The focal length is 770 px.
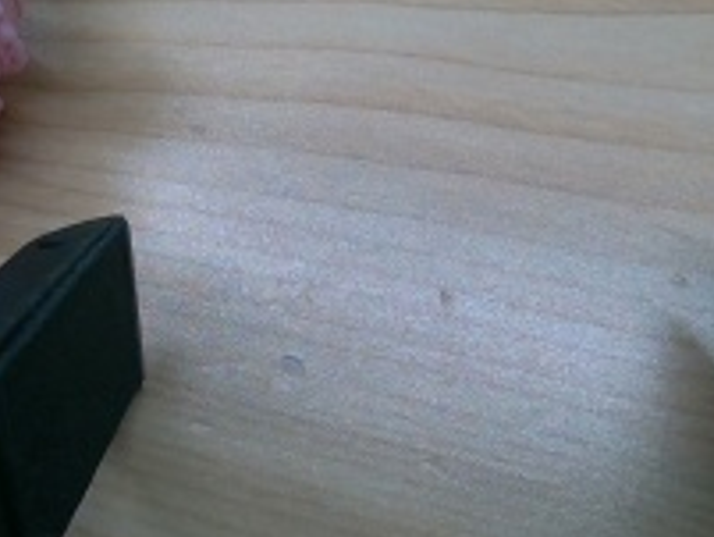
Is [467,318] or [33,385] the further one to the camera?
[467,318]

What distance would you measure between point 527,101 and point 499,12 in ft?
0.062

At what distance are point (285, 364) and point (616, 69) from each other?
70mm

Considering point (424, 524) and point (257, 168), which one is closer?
point (424, 524)

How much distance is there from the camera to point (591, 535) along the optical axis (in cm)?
9.3

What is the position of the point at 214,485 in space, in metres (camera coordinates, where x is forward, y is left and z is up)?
(0.096, 0.017, -0.026)

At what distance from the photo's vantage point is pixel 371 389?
0.329 feet

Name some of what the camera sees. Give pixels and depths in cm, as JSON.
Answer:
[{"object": "bench", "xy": [509, 80], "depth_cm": 12.1}]

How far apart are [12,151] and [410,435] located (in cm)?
7.3

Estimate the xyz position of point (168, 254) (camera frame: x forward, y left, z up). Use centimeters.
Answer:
(10.9, 2.6, 0.2)

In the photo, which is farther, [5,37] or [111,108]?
[111,108]

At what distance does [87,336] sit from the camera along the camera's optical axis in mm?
76

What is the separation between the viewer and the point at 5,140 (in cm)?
11.8

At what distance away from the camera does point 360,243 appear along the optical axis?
0.109m

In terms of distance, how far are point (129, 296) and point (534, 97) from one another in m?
0.069

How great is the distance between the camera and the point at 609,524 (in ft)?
0.305

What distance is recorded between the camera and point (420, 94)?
4.72 inches

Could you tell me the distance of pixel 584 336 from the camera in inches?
4.05
